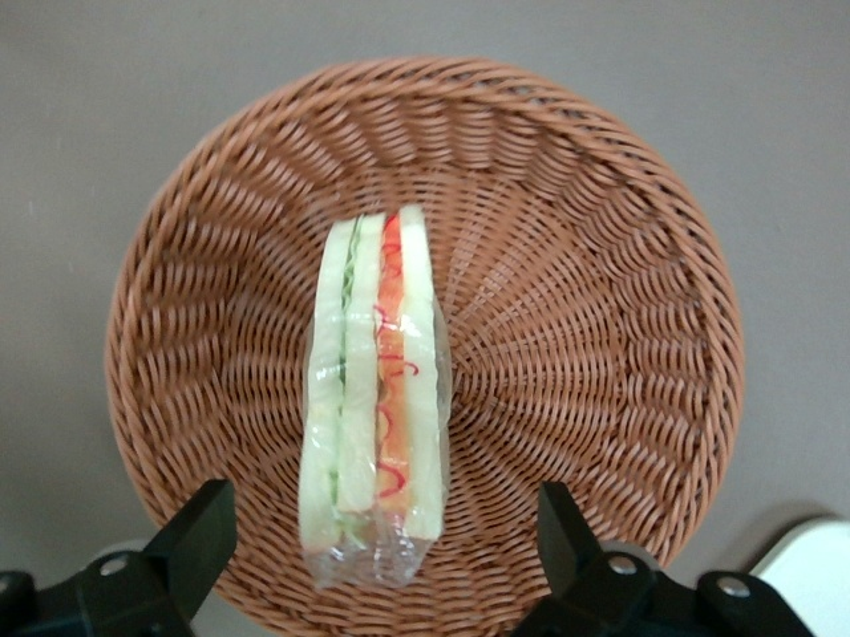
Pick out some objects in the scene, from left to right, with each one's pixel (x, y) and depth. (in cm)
wrapped sandwich: [373, 486], 17.0 cm
brown wicker basket: [587, 297], 26.8 cm
white plastic object: [809, 567], 30.5 cm

